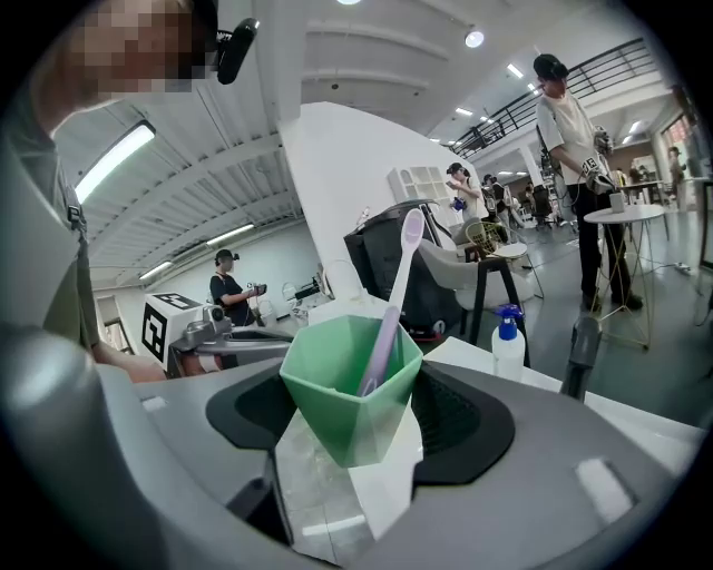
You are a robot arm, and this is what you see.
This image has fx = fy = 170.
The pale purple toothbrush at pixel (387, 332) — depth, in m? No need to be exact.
0.09 m
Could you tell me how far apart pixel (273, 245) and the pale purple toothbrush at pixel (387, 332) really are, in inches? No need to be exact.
182 in
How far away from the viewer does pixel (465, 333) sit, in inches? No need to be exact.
43 in
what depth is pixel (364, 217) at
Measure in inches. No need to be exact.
54 in
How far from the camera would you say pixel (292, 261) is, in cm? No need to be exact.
424 cm
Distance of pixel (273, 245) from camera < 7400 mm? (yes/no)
Yes
